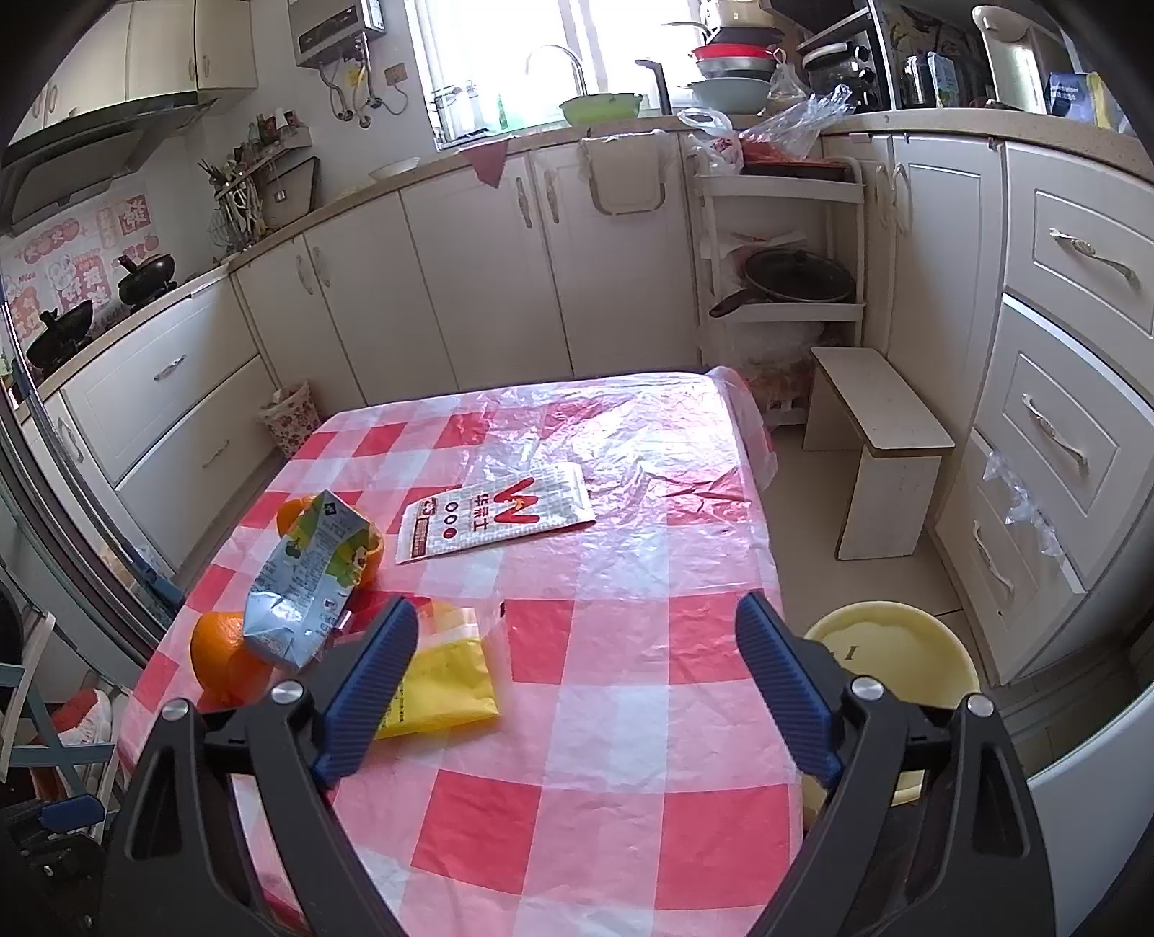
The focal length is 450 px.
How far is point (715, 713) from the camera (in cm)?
18.2
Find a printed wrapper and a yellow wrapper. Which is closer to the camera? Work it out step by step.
Printed wrapper: pixel (539, 499), depth ≈ 33.0 cm
Yellow wrapper: pixel (446, 687), depth ≈ 21.4 cm
Comparison: 21.4 < 33.0
Closer to the camera: yellow wrapper
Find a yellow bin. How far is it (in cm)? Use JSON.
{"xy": [891, 642], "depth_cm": 37.7}
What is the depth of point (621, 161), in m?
0.762
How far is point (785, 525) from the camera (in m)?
0.805
